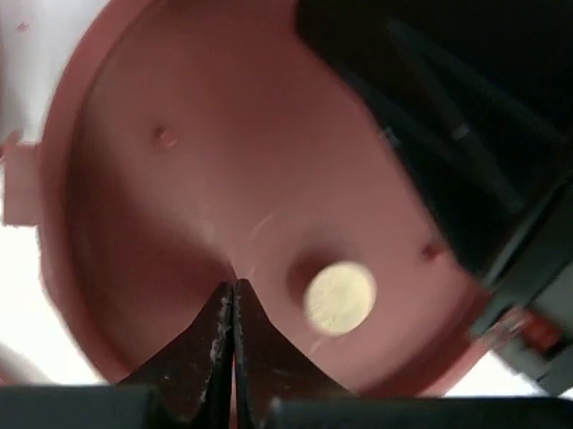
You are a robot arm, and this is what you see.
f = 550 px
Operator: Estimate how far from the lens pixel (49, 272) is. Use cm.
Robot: 12.5 centimeters.
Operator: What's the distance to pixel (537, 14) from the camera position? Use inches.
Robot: 3.1 inches.
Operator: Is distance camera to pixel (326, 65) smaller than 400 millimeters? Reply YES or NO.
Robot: YES.
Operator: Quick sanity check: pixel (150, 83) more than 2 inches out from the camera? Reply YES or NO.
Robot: YES.
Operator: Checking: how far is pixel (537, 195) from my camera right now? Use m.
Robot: 0.084 meters.
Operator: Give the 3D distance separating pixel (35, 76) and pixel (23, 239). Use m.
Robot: 0.065 meters.
